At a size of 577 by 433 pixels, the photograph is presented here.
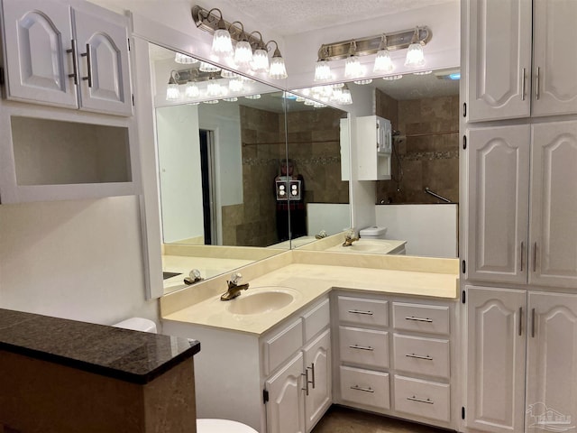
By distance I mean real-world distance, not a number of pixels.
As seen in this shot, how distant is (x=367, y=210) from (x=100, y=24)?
2.14 metres

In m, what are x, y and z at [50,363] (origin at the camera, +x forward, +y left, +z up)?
(0.81, 0.47, -0.29)

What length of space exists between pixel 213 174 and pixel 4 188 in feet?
4.77

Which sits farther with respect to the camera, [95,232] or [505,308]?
[505,308]

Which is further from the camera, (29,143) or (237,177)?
(237,177)

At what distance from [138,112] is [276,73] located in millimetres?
1230

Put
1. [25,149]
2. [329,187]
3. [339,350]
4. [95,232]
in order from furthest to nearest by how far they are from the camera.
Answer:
1. [329,187]
2. [339,350]
3. [95,232]
4. [25,149]

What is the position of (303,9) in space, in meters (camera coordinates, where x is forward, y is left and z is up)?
(2.59, -0.09, 1.32)

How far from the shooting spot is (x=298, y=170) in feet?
10.3

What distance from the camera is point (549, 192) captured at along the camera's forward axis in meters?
1.91

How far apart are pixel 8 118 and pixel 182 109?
1.15 m

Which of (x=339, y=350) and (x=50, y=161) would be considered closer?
(x=50, y=161)

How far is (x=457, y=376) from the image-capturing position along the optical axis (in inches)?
87.4

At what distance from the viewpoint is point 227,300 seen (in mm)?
2254

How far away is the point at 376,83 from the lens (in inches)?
112

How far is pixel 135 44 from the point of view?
180 centimetres

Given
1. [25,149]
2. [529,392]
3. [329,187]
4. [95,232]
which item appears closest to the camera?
[25,149]

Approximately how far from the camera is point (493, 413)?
6.95 ft

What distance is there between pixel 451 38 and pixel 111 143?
2151 millimetres

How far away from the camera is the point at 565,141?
187cm

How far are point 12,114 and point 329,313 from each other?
1870 mm

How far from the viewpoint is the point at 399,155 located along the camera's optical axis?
2.82 m

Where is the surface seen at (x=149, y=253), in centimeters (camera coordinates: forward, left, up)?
(189, 65, -17)
